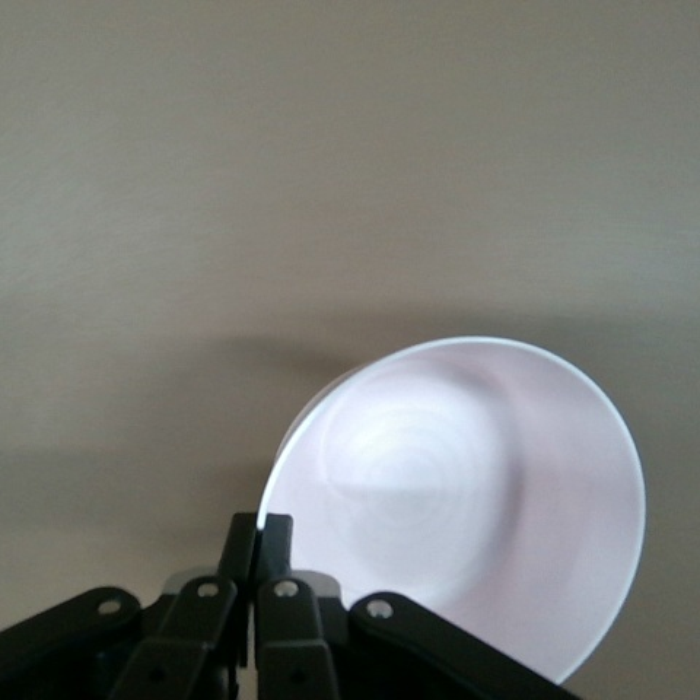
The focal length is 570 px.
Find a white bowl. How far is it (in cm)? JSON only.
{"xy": [461, 474], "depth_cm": 19.6}
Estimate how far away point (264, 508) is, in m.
0.15
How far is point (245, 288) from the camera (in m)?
0.25
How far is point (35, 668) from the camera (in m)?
0.10
